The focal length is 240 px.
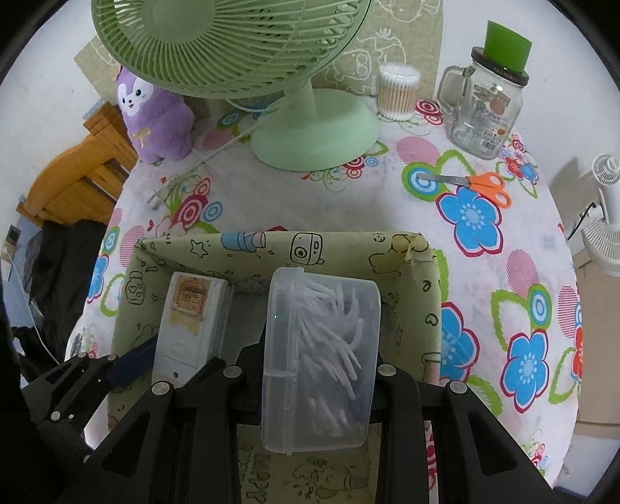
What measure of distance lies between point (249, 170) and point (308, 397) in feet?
0.894

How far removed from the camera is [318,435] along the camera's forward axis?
2.57 inches

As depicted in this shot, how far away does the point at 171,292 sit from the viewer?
14.5 centimetres

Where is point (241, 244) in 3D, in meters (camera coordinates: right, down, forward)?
(-0.036, -0.011, 0.124)

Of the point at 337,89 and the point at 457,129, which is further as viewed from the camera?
the point at 337,89

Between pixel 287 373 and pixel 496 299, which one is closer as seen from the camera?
pixel 287 373

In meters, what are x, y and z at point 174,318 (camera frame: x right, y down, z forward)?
(-0.090, 0.036, 0.139)

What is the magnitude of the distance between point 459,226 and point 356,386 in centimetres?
21.0

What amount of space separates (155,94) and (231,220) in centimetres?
23.1

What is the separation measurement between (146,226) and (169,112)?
0.565 feet

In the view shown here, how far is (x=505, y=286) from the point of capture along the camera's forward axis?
17.7cm

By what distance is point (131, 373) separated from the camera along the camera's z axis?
11.1 centimetres

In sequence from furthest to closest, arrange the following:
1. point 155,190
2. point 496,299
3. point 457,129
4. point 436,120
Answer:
point 155,190 → point 436,120 → point 457,129 → point 496,299

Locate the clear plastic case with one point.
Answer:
(321, 356)

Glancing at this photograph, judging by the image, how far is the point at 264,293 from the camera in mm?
198

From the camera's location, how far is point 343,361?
2.84 inches

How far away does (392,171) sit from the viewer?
242mm

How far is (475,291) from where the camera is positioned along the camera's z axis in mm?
183
